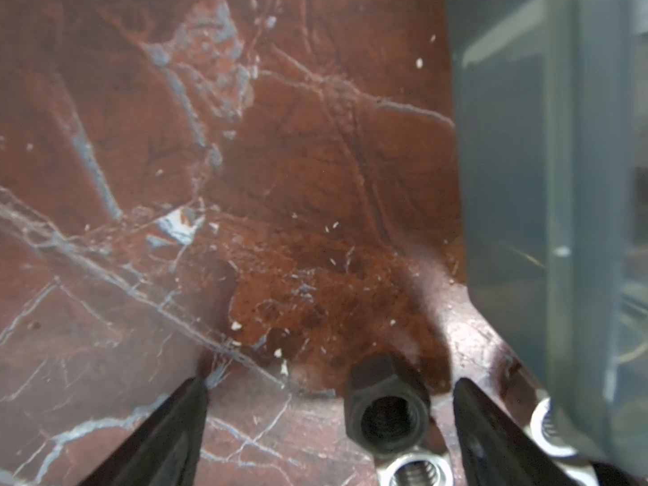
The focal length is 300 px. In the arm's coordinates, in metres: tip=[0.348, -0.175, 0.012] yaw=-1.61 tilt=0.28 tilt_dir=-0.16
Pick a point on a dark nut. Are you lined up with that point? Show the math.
Dark nut: pixel (388, 411)
Going straight down, the gripper lands at: (329, 388)
Error right in the picture ≈ 0.017 m
Error up in the picture ≈ 0.000 m
Picture right, in the arm's axes = (cos(yaw), sin(yaw)) = (cos(-1.61), sin(-1.61)) = (-0.039, -0.999)
Picture up, in the arm's axes = (-sin(yaw), cos(yaw)) = (0.999, -0.039)
Move = error right × picture right + error up × picture up = 0.017 × (-0.039, -0.999) + 0.000 × (0.999, -0.039) = (-0.001, -0.017) m
New position = tip + move = (0.348, -0.175) + (-0.001, -0.017) = (0.347, -0.192) m
Length of the move = √((-0.001)² + (-0.017)²) = 0.017 m
Lined up (within 0.02 m)? 0.017 < 0.02, so yes
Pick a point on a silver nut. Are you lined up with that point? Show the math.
Silver nut: pixel (413, 474)
Going straight down, the gripper lands at: (329, 388)
Error right in the picture ≈ 0.027 m
Error up in the picture ≈ -0.023 m
Picture right, in the arm's axes = (cos(yaw), sin(yaw)) = (cos(-1.61), sin(-1.61)) = (-0.039, -0.999)
Picture up, in the arm's axes = (-sin(yaw), cos(yaw)) = (0.999, -0.039)
Move = error right × picture right + error up × picture up = 0.027 × (-0.039, -0.999) + (-0.023) × (0.999, -0.039) = (-0.024, -0.026) m
New position = tip + move = (0.348, -0.175) + (-0.024, -0.026) = (0.324, -0.201) m
Length of the move = √((-0.024)² + (-0.026)²) = 0.035 m
Lined up (within 0.02 m)? 0.035 ≥ 0.02, so no
